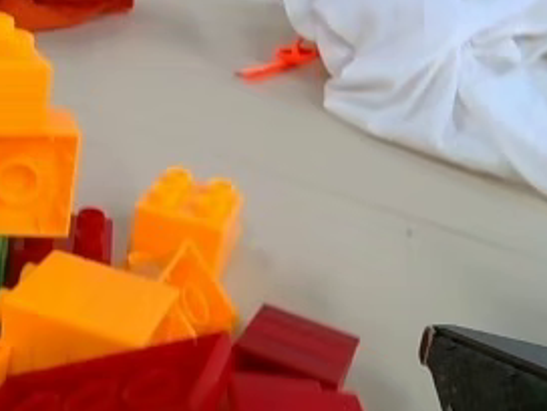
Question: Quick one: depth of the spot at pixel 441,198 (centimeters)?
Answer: The distance between the lens and the spot at pixel 441,198 is 40 cm.

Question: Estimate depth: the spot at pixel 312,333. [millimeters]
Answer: The spot at pixel 312,333 sits 228 mm from the camera.

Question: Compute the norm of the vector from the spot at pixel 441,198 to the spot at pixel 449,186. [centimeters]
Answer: Straight-line distance, the spot at pixel 441,198 to the spot at pixel 449,186: 2 cm.

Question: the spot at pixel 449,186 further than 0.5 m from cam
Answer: nope

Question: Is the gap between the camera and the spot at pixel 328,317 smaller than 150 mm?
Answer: nope

